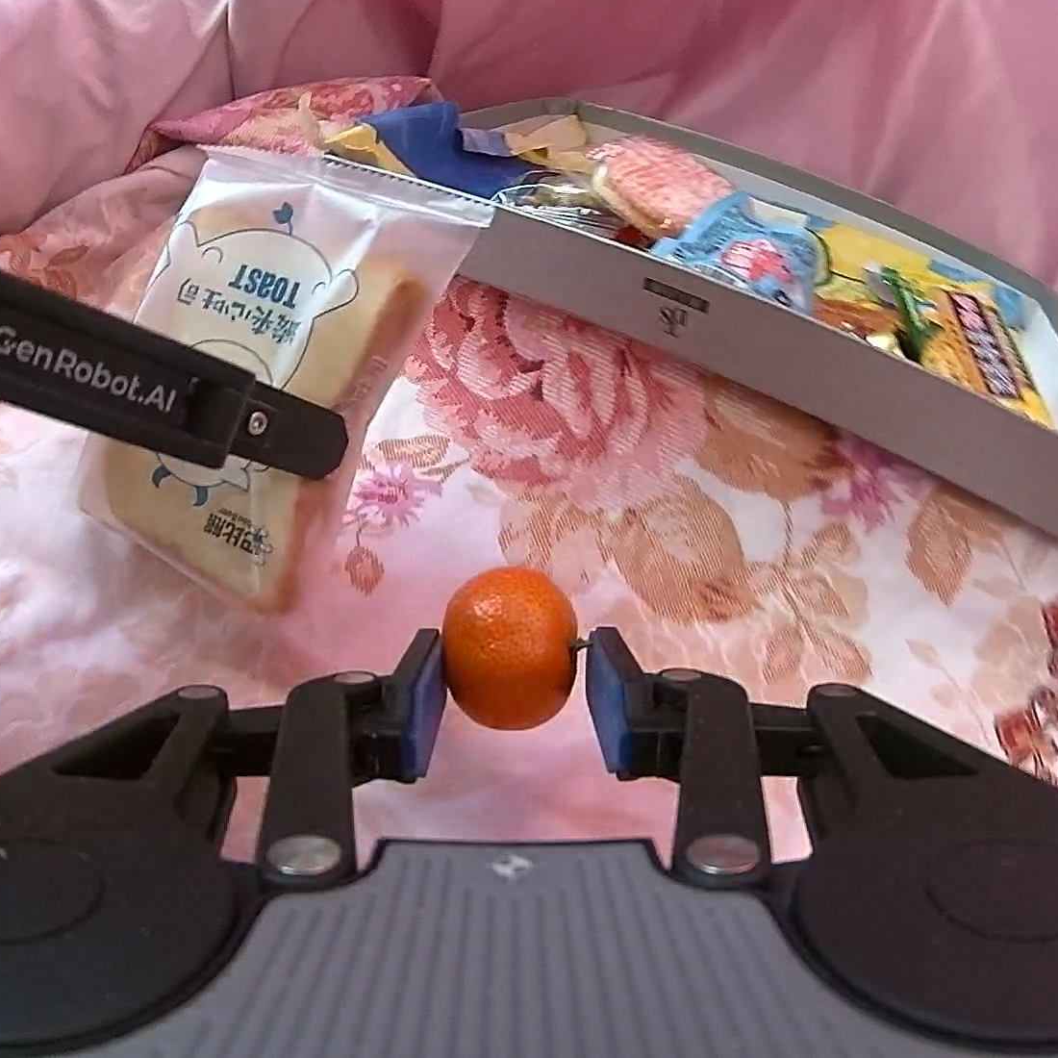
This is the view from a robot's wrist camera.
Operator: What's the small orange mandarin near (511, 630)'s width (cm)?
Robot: About 2.4 centimeters.
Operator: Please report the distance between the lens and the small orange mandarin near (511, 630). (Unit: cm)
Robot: About 12.9 centimeters.
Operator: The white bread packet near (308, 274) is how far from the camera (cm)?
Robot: About 17.1 centimeters.
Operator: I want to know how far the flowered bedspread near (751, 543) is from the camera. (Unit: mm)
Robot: About 251 millimeters.
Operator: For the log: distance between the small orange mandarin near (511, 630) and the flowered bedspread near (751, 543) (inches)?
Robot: About 5.9 inches.
